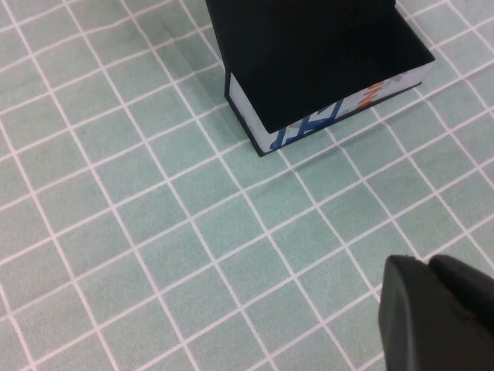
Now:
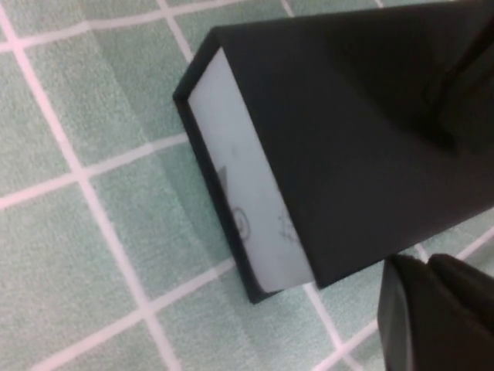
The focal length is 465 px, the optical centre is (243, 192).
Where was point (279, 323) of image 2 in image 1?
[277, 154]
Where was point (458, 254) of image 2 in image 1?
[357, 130]
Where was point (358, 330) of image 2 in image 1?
[308, 156]
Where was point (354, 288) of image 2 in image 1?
[307, 143]
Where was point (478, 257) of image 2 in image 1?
[368, 131]
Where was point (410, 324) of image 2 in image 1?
on the gripper
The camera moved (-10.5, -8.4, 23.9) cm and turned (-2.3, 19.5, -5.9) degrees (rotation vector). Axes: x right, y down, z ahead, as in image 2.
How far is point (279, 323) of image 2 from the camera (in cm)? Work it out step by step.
In image 1: (277, 154)
Lens distortion: small
Corrected for the turn = (277, 154) rotated by (2.3, -19.5, 5.9) degrees = (121, 129)
Parallax in y = 129 - 323 = -194 px
Pixels from centre = 129 - 192 = -63 px
Depth = (focal length · move down - pixels from centre · move ahead) / parallax = (465 · (-8.4) - (-63) · 23.9) / (-194) = (-3906 - (-1505.7)) / (-194) = -2400.3 / (-194) = 12.4 cm
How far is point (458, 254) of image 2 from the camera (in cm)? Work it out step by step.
In image 1: (357, 130)
Lens distortion: small
Corrected for the turn = (357, 130) rotated by (2.3, -19.5, 5.9) degrees = (203, 116)
Parallax in x = 203 - 458 = -255 px
Pixels from centre = 203 - 243 = -40 px
Depth = (focal length · move right - pixels from centre · move ahead) / parallax = (465 · (-10.5) - (-40) · 23.9) / (-255) = (-4882.5 - (-956)) / (-255) = -3926.5 / (-255) = 15.4 cm
